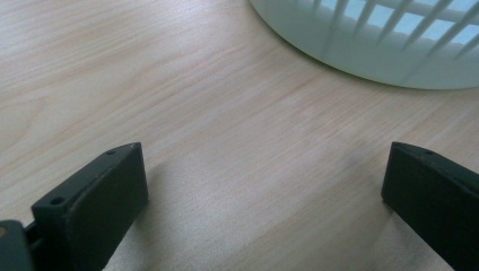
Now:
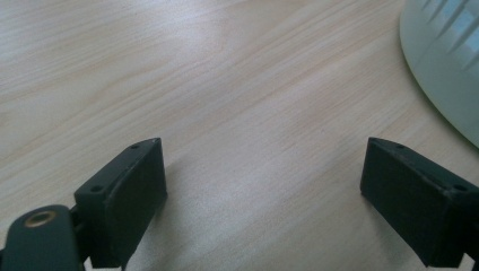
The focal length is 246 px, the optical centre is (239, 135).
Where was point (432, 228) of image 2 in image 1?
on the gripper
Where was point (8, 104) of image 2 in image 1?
[46, 88]
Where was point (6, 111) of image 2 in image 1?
[44, 95]
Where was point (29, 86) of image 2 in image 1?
[65, 70]
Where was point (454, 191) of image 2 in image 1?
on the gripper
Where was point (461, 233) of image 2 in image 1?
on the gripper
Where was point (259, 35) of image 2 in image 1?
hidden
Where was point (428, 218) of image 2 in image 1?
on the gripper
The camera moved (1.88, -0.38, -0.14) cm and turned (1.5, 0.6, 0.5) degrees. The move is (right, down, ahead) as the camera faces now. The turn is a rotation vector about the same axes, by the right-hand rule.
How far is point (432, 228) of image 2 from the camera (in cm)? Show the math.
Match in image 1: it moves with the camera, so can't triangulate
Estimated depth ≈ 6.4 cm
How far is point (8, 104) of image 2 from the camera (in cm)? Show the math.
Match in image 1: (46, 88)
Lens distortion: small
Without the rotation = (46, 88) rotated by (-1.5, -0.6, -0.5) degrees = (42, 96)
Disparity in x = 42 - 8 = 34 px
Pixels from centre = 42 - 239 = -197 px
Depth = (focal length · move right - pixels from centre · move ahead) / disparity = (246 · 1.88 - (-197) · (-0.14)) / 34 = (462.48 - 27.58) / 34 = 434.9 / 34 = 12.8 cm
